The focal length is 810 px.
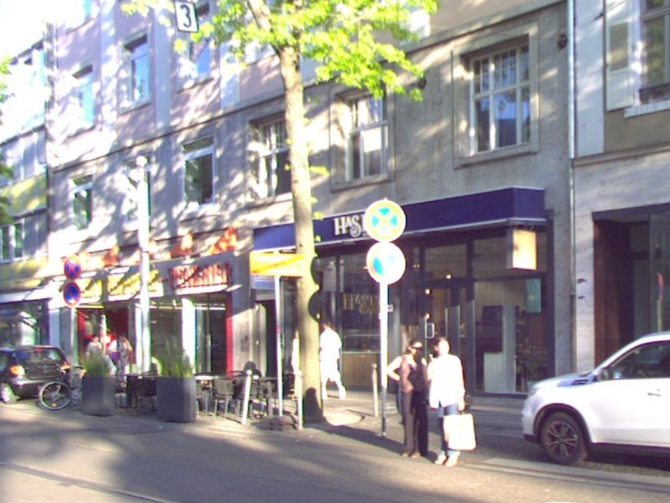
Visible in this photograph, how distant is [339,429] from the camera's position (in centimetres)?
1354

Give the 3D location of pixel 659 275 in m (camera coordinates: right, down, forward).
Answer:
(6.62, 0.44, 15.78)

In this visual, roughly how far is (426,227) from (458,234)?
109 centimetres

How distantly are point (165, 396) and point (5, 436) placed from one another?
2.70m

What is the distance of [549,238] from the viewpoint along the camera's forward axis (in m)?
16.9

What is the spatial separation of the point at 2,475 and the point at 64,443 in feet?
10.6

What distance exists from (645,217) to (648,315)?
2473 mm

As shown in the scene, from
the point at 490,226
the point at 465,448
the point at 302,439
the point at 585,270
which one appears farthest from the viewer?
the point at 490,226

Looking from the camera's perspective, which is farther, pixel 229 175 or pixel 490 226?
pixel 229 175

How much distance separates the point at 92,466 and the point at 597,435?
20.2ft

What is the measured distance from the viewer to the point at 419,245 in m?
18.2

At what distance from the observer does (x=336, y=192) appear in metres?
20.2

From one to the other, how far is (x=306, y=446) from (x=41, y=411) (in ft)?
36.7

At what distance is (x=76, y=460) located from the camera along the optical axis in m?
11.1

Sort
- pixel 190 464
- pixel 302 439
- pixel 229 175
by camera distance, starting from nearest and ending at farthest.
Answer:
pixel 190 464
pixel 302 439
pixel 229 175

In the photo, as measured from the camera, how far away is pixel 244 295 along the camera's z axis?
75.5ft

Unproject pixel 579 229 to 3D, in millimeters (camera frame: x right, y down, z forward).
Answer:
(4550, -433, 14586)

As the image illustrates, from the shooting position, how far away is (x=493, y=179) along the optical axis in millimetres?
16480

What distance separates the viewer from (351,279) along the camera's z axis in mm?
23082

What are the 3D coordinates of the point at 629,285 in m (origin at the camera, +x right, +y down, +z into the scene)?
(5.74, 0.61, 15.10)

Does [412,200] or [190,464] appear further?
[412,200]

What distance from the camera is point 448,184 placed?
17379mm

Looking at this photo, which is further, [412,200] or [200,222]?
[200,222]
